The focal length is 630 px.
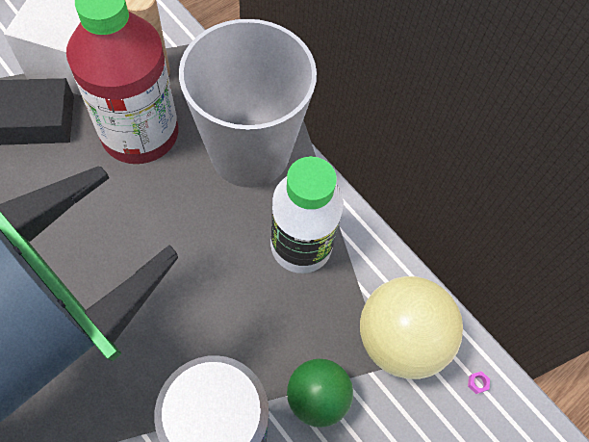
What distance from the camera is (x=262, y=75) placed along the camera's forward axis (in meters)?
0.473

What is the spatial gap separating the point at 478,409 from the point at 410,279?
106 millimetres

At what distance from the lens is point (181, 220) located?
0.478 meters

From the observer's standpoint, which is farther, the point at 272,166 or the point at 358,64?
the point at 358,64

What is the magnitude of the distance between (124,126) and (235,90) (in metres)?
0.089

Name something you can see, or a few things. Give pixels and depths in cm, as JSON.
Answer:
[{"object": "bottle", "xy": [306, 216], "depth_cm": 39.3}, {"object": "cup", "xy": [247, 92], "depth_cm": 49.0}, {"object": "ball", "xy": [411, 327], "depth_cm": 38.4}]

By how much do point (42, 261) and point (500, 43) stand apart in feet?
2.088

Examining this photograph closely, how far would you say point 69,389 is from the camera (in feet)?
1.381

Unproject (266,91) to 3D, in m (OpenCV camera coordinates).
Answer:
(-0.022, -0.100, 0.485)

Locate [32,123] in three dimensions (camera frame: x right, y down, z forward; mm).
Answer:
(-199, -74, 480)

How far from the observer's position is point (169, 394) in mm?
293

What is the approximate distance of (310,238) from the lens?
40.8 centimetres

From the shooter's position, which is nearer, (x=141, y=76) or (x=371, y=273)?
(x=141, y=76)

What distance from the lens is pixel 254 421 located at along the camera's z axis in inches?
11.39

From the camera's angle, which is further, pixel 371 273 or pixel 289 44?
pixel 371 273

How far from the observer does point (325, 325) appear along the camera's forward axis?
0.449m

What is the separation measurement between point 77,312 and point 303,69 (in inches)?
8.98

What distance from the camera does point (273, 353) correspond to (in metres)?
0.438
